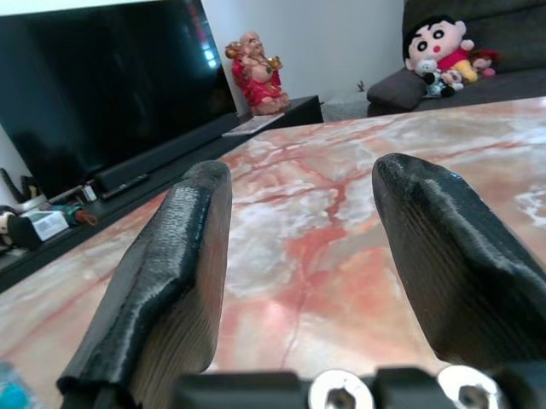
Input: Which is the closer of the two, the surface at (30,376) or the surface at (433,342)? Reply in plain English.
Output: Going with the surface at (433,342).
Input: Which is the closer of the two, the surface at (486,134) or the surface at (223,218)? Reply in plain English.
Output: Going with the surface at (223,218).
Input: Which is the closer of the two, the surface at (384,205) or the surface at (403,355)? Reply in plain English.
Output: Going with the surface at (384,205).
